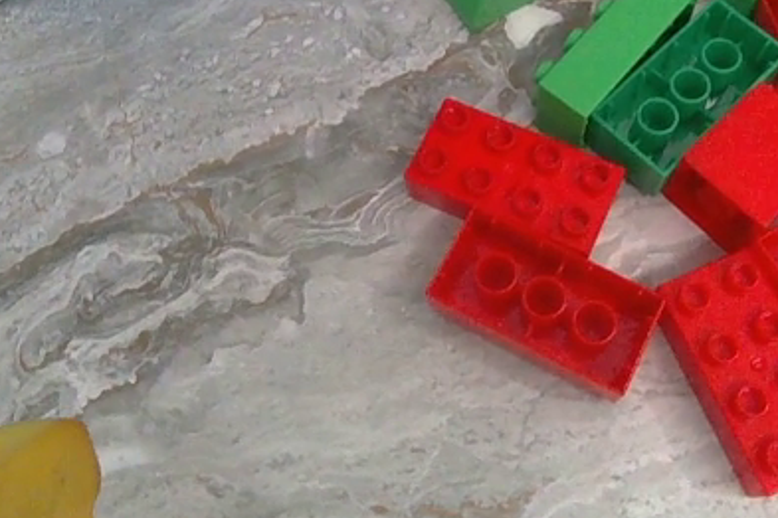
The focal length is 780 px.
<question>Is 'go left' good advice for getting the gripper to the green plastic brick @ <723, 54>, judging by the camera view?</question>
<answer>no</answer>
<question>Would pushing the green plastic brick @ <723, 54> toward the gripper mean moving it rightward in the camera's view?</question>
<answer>no</answer>
